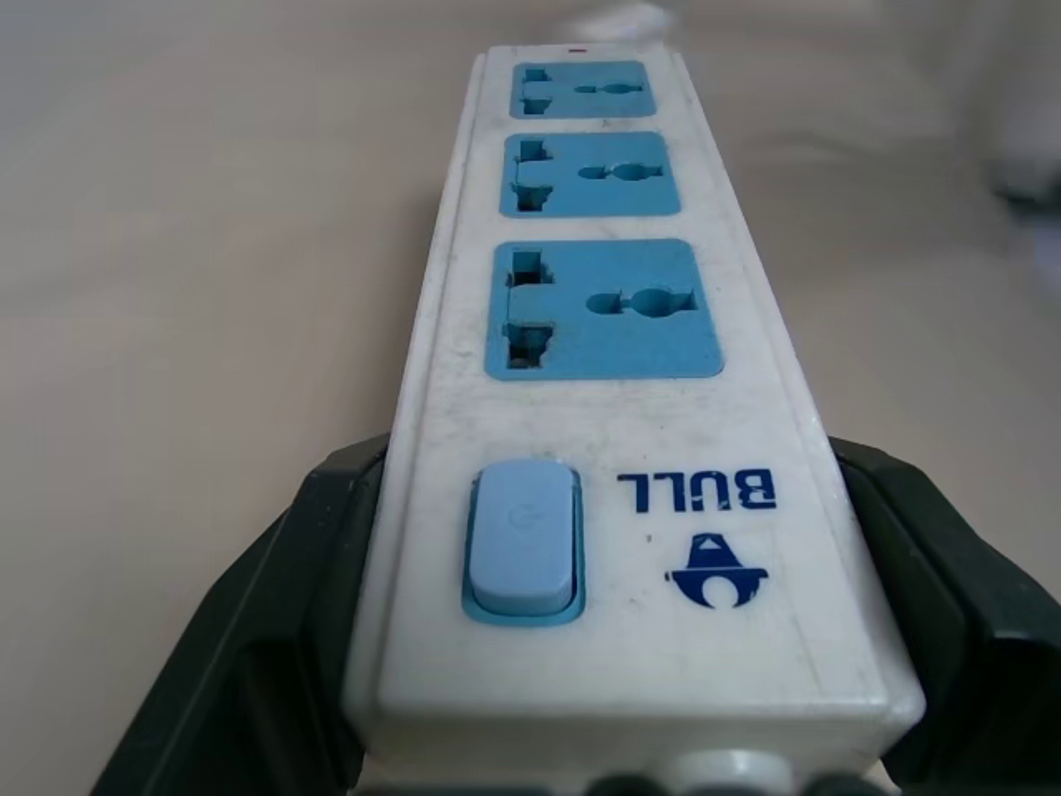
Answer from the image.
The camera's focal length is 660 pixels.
> Hey, how wide's the blue button at (521,556)? (in m) Round it. Tell me briefly.
The estimated width of the blue button at (521,556) is 0.01 m.
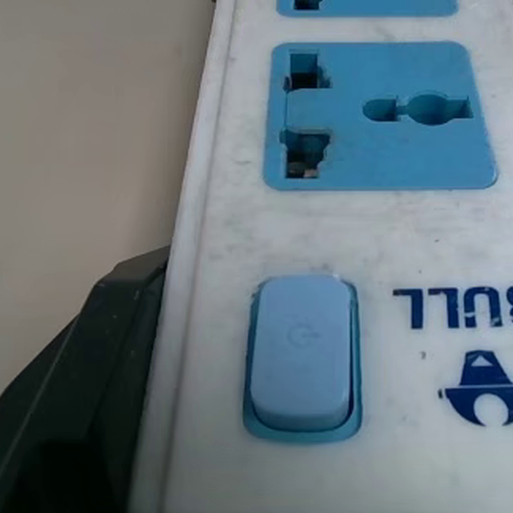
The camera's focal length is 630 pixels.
> Hey, how wide's the pale blue button at (302,333)? (in m) Round it. Tell me briefly.
The estimated width of the pale blue button at (302,333) is 0.01 m.
